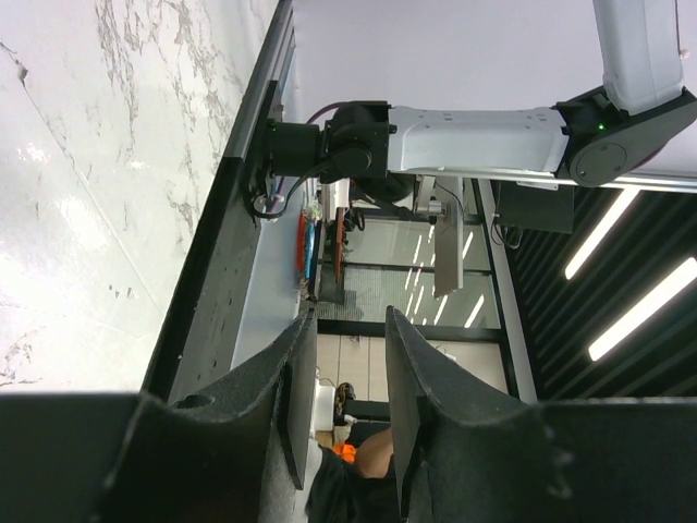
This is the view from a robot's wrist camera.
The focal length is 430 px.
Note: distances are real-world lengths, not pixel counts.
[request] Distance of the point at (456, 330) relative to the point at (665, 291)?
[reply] 2.122m
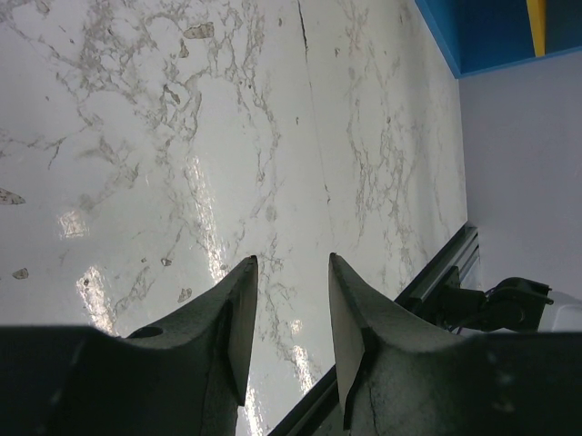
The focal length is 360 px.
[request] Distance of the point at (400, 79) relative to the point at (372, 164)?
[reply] 0.149m
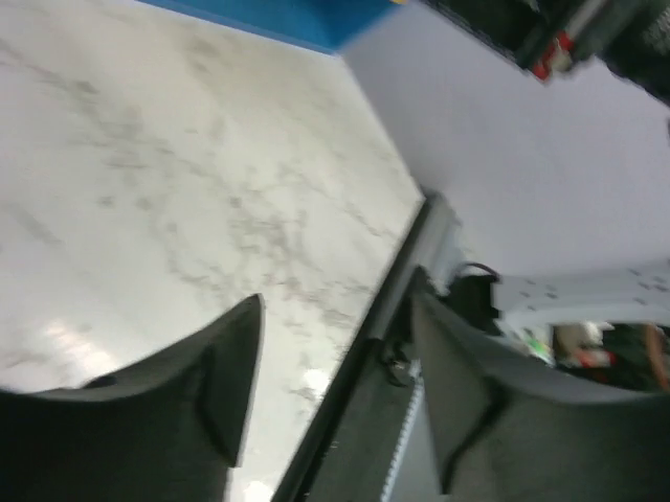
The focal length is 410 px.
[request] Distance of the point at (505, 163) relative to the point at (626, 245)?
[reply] 0.277m
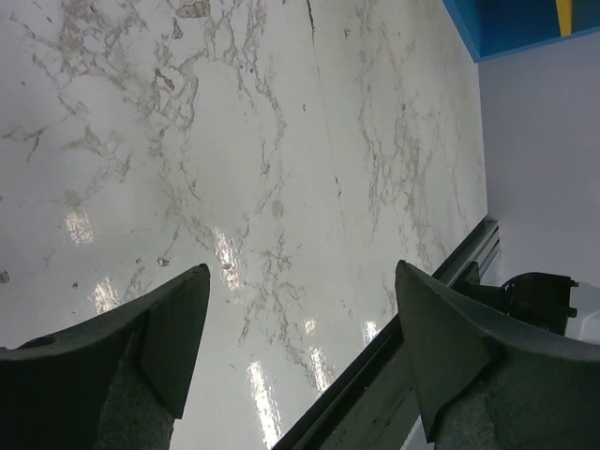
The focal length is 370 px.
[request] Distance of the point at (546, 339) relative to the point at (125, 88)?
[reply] 0.200m
